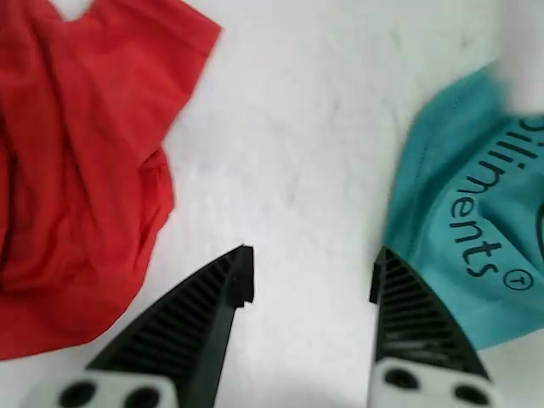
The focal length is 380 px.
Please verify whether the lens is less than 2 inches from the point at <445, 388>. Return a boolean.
false

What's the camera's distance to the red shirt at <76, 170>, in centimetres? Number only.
21.4

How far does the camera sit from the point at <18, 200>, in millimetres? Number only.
217

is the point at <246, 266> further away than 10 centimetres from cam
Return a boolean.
true

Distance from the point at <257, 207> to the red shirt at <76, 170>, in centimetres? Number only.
10.3

